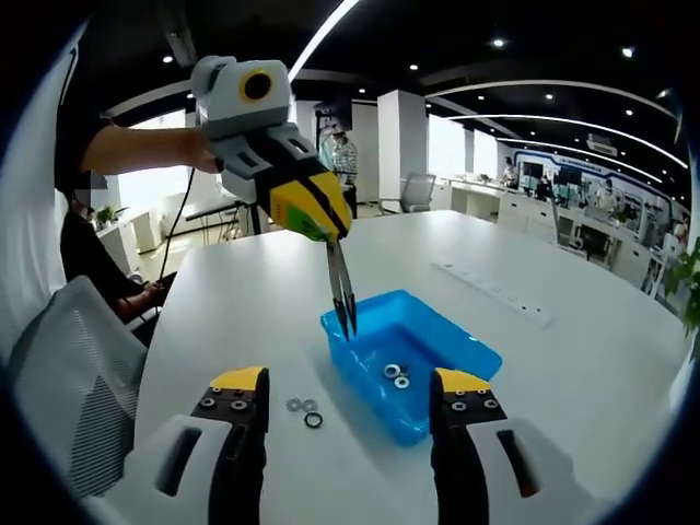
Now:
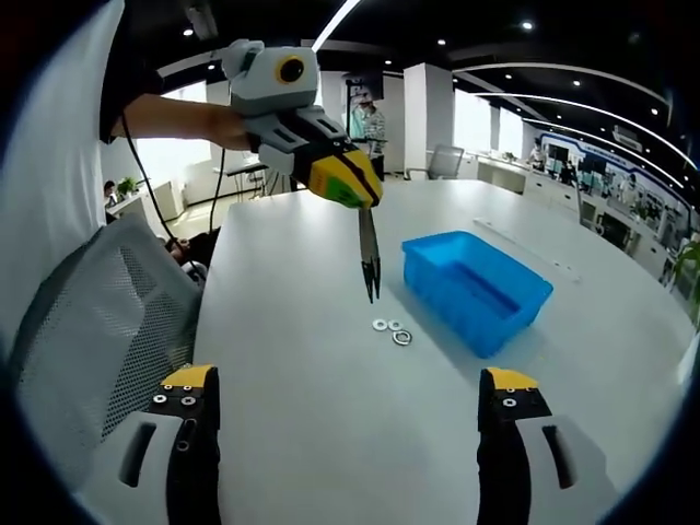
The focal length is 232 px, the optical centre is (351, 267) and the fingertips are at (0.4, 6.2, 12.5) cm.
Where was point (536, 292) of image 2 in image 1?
[483, 365]
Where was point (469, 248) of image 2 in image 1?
[408, 310]
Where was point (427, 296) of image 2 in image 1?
[348, 373]
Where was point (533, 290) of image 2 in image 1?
[479, 362]
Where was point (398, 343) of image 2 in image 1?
[309, 425]
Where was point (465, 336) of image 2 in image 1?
[386, 421]
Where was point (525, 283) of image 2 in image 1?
[470, 354]
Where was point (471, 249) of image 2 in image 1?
[411, 311]
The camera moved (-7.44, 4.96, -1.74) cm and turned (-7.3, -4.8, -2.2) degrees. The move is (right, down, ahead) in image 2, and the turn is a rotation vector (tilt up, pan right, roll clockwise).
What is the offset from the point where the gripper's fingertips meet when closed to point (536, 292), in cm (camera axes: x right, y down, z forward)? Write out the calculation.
Match in image 1: (483, 365)
Lens distortion: too large to triangulate
Depth ≈ 20.8 cm
Right of the camera ≈ 21.9 cm
Down from the camera ≈ 3.0 cm
From the fingertips = (right, down, depth) − fingertips = (21.9, 3.0, 20.8) − (0.4, 6.2, 12.5) = (21.5, -3.2, 8.3) cm
Between the fingers? no
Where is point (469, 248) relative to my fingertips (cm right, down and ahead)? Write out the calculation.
Match in image 1: (408, 310)
Lens distortion: too large to triangulate
Depth ≈ 30.8 cm
Right of the camera ≈ 17.4 cm
Down from the camera ≈ -2.8 cm
From the fingertips = (right, down, depth) − fingertips = (17.4, -2.8, 30.8) − (0.4, 6.2, 12.5) = (17.0, -9.0, 18.3) cm
Between the fingers? no
